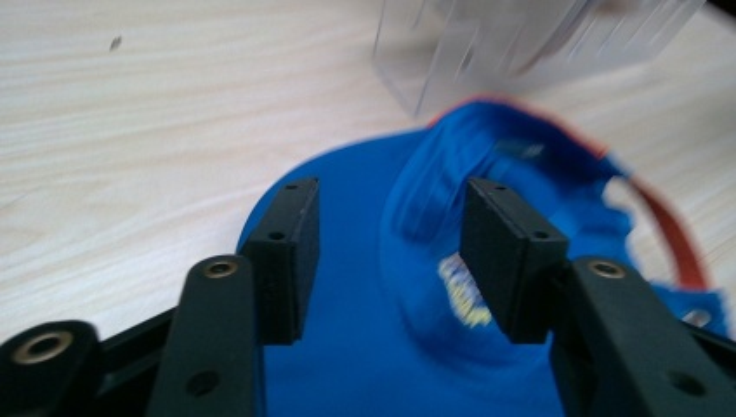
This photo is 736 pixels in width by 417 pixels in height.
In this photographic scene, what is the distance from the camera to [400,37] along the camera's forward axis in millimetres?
322

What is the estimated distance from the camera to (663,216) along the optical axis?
0.21m

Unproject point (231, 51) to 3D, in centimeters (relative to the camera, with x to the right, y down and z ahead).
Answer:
(-10.0, -11.6, 27.5)

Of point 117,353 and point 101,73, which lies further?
point 101,73

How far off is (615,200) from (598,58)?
0.15 meters

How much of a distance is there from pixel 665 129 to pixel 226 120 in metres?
0.35

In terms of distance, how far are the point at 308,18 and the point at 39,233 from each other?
247 millimetres

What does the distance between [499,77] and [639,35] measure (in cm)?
17.0

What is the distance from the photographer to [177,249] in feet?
0.60

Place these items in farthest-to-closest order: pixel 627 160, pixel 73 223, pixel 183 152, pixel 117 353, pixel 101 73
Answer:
pixel 627 160 > pixel 101 73 > pixel 183 152 > pixel 73 223 > pixel 117 353

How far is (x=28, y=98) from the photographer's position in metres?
0.22

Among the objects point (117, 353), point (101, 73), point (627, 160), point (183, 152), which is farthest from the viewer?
point (627, 160)

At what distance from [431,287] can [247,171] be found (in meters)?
0.12

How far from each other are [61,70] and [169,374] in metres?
0.27

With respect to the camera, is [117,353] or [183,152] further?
[183,152]

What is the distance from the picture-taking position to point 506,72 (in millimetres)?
267

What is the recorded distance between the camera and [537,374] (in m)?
0.17

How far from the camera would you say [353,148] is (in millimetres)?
178

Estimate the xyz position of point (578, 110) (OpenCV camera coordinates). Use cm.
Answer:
(17.6, -8.2, 31.3)

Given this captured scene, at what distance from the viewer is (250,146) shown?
228mm

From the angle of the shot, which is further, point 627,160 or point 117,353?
point 627,160

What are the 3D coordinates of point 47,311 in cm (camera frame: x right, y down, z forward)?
(-13.5, 4.3, 15.7)

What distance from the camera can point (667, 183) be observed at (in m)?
0.28
